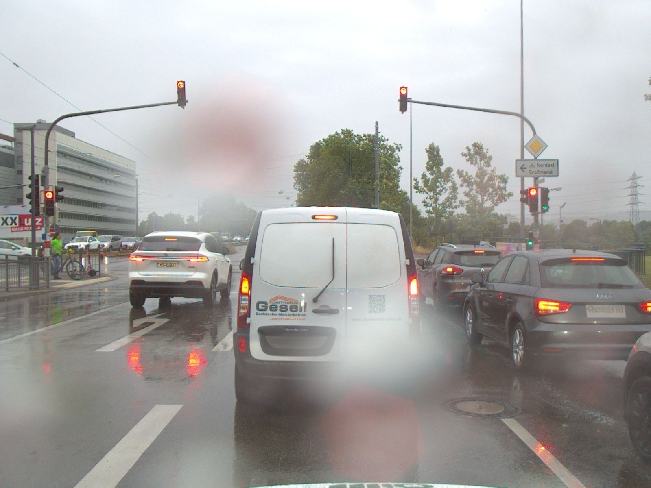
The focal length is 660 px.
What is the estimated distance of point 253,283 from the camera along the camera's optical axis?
5.77 metres

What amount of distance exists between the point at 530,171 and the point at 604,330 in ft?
54.4

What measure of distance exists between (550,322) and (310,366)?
10.1ft

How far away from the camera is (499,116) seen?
23072 mm

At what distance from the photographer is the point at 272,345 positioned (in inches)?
221

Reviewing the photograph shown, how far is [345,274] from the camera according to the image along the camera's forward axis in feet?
18.8

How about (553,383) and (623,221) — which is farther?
(623,221)

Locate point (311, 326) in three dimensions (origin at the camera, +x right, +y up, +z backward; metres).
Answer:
(-0.12, -0.68, -5.74)

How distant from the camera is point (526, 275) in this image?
7336mm

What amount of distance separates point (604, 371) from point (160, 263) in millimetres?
9737

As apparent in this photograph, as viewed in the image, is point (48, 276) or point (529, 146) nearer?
point (48, 276)

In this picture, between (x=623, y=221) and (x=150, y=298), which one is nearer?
(x=150, y=298)

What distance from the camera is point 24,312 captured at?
61.2ft

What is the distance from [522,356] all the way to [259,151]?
4008 millimetres

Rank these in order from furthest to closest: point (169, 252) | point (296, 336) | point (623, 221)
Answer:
point (623, 221)
point (169, 252)
point (296, 336)

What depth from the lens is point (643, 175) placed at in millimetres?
21762

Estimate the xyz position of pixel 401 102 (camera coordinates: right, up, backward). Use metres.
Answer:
(2.65, 4.69, -22.74)

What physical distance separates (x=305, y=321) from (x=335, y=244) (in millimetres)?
688

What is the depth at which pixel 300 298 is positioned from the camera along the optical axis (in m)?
5.77

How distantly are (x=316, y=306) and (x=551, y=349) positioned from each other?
9.81 ft

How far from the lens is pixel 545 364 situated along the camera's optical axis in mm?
7322

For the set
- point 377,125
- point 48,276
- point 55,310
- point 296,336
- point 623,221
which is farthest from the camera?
point 377,125

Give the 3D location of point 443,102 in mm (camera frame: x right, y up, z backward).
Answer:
(4199, 4804, -23197)
